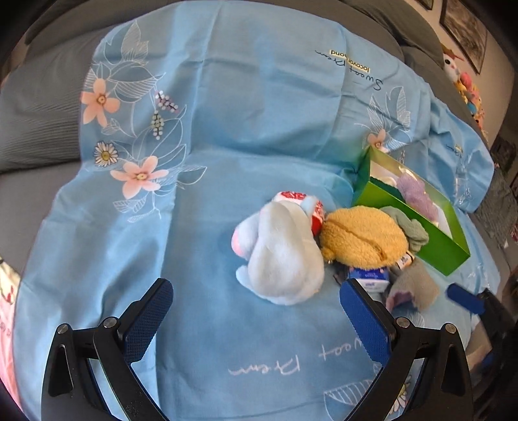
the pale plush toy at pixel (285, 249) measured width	7 centimetres.
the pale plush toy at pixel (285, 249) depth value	15 centimetres.
